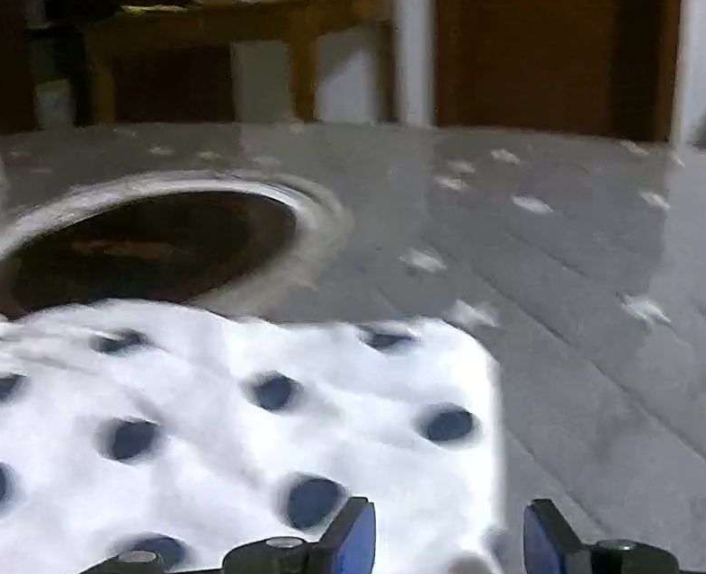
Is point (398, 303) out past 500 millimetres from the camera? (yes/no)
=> no
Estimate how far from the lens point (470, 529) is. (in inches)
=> The camera is 7.2 inches from point (470, 529).
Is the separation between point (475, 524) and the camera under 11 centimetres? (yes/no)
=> no
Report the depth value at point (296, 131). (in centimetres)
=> Looks like 69.9 centimetres.
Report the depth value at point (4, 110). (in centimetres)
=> The camera is 341.6 centimetres from point (4, 110).
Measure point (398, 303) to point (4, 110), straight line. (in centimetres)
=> approx 384.6 centimetres
